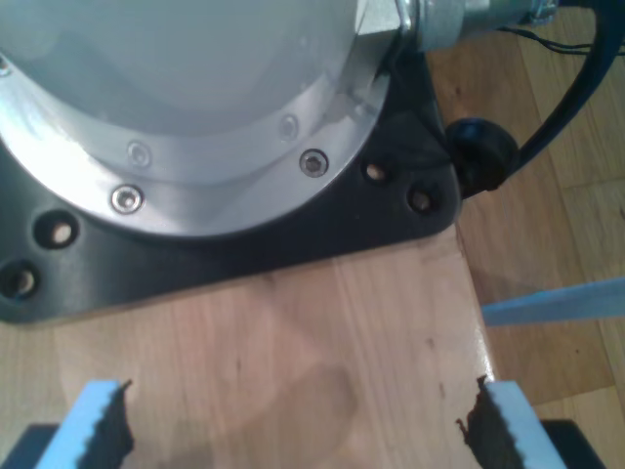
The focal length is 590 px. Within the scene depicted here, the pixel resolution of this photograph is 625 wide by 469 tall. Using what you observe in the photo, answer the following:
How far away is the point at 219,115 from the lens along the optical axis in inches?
3.90

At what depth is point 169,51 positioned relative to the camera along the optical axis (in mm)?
77

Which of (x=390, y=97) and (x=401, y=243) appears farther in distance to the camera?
(x=401, y=243)

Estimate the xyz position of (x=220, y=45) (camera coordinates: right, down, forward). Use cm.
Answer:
(-1.2, -2.5, 7.7)

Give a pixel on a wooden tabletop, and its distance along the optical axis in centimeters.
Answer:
(323, 331), 18.5 centimeters

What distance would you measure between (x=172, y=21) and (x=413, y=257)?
13.5cm

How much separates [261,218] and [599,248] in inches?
38.90

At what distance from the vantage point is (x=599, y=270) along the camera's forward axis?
3.319 ft

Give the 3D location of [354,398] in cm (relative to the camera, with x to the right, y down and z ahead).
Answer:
(1.3, 4.9, 18.3)

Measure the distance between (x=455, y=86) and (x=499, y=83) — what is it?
0.082 metres

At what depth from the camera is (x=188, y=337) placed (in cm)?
18.0

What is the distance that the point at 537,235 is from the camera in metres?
1.010

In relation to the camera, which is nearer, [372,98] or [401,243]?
[372,98]

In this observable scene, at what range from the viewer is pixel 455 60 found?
106.6cm

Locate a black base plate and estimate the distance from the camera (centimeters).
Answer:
[245, 245], 16.5 centimeters

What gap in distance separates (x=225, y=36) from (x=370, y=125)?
0.332ft

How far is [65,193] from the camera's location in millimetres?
160

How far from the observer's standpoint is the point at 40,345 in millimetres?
175

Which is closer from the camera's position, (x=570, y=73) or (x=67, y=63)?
(x=67, y=63)
